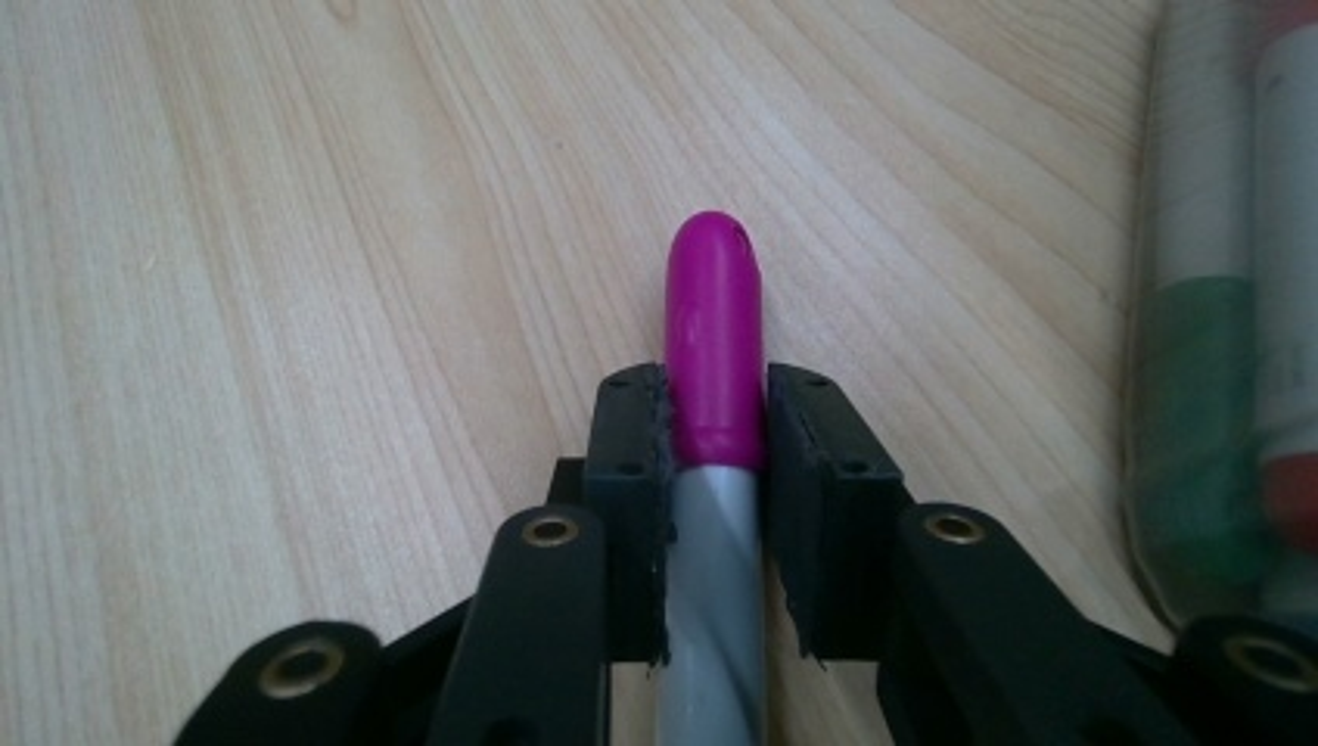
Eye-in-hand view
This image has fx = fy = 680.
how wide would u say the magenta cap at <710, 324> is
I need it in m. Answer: 0.013 metres
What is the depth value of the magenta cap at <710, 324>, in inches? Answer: 3.7 inches
